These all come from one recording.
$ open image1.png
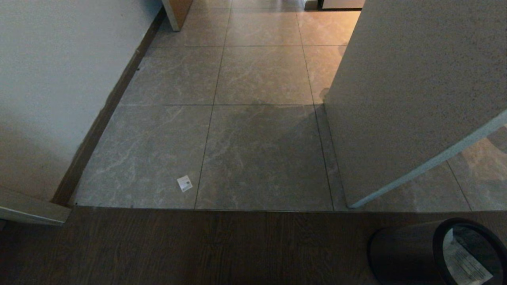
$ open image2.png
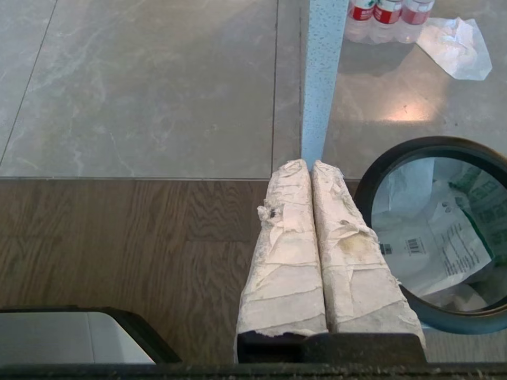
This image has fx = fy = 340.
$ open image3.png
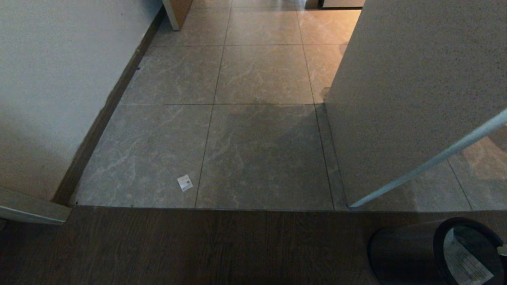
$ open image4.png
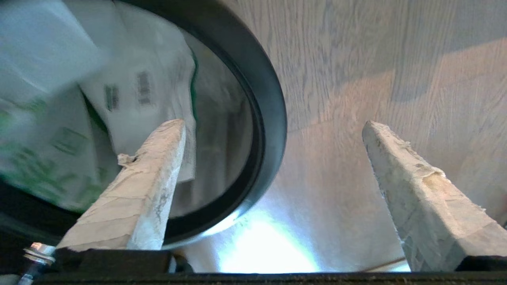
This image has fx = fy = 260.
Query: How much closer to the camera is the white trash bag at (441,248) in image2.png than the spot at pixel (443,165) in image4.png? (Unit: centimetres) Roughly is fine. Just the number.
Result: 34
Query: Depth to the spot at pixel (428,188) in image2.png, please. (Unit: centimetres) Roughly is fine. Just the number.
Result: 41
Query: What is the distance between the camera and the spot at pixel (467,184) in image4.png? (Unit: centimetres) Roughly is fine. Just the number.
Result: 82
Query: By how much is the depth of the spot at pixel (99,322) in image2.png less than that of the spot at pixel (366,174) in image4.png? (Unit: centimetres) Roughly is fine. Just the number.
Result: 29
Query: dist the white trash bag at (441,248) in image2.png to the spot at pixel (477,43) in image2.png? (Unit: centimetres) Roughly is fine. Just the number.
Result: 67
